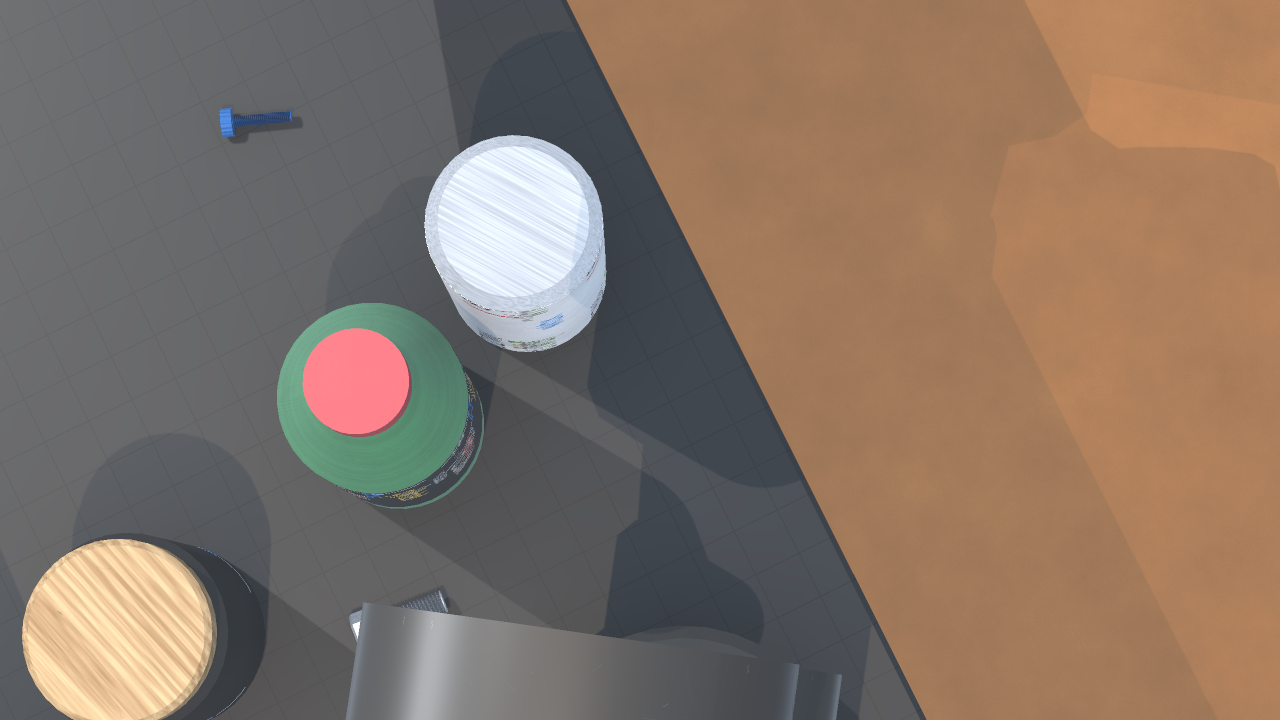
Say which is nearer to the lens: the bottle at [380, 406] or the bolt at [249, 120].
The bottle.
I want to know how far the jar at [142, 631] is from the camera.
Roughly 93.6 cm.
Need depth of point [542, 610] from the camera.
Roughly 105.9 cm.
